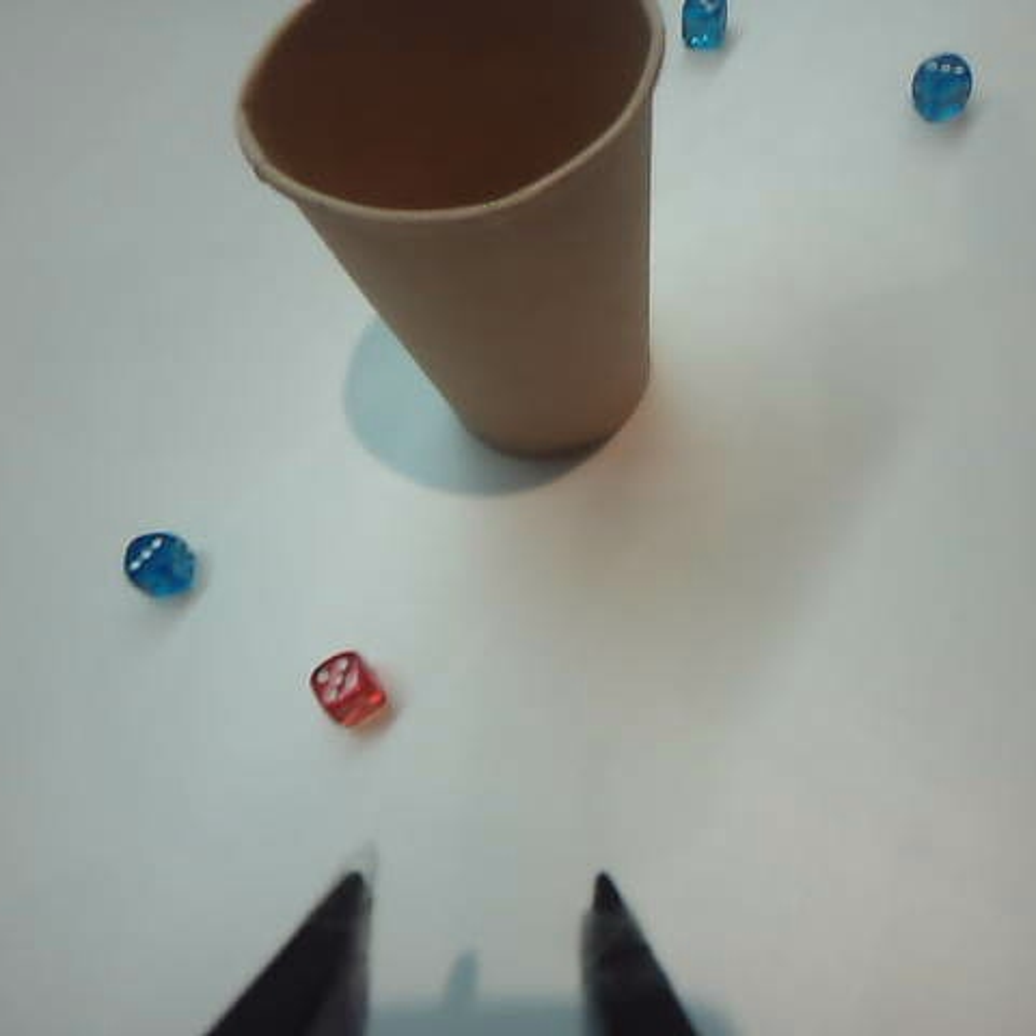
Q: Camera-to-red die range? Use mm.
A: 210 mm
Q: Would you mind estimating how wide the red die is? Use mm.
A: 13 mm
